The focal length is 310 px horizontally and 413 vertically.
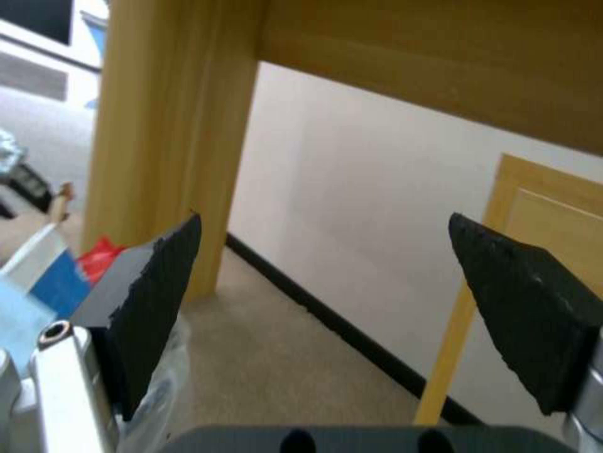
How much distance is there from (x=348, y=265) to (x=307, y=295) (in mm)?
209

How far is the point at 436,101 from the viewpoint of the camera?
1.812ft

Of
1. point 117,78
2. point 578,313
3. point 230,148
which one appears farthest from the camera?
point 230,148

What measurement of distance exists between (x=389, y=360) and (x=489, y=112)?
710 millimetres

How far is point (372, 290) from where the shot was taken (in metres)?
1.063

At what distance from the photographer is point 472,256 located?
110 millimetres

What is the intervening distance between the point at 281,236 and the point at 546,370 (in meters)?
1.239

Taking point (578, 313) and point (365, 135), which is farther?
point (365, 135)

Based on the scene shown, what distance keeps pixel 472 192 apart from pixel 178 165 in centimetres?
83.4

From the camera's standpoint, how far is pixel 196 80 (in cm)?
80.0

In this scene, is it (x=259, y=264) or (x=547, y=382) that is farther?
(x=259, y=264)

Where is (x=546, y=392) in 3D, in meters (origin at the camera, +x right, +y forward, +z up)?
(0.065, 0.081, -0.033)

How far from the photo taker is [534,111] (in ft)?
1.500

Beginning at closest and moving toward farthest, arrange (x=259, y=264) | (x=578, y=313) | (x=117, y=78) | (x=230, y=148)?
1. (x=578, y=313)
2. (x=117, y=78)
3. (x=230, y=148)
4. (x=259, y=264)

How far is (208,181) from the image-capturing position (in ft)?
3.110

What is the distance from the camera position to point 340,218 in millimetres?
1139

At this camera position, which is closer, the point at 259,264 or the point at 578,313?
the point at 578,313

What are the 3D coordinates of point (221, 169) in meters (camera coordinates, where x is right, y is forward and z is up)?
(-0.256, 0.971, 0.135)

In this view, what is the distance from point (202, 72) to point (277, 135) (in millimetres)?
541

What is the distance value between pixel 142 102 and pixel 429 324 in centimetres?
92.4

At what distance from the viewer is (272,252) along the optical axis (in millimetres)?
1346

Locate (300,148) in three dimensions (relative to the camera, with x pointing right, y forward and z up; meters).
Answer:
(-0.007, 1.250, 0.239)

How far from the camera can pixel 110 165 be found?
0.704 metres
